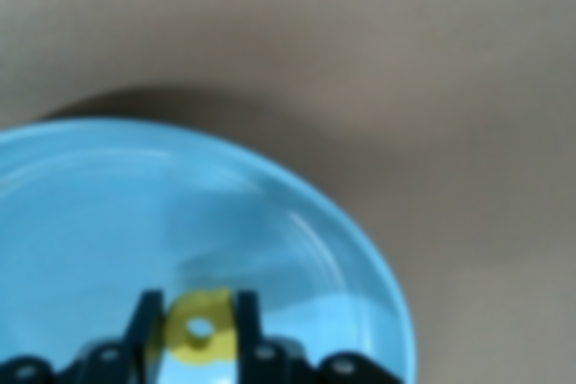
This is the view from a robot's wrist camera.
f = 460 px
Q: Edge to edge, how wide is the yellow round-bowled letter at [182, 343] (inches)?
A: 0.9 inches
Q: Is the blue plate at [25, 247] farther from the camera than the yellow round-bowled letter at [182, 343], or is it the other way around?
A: the blue plate
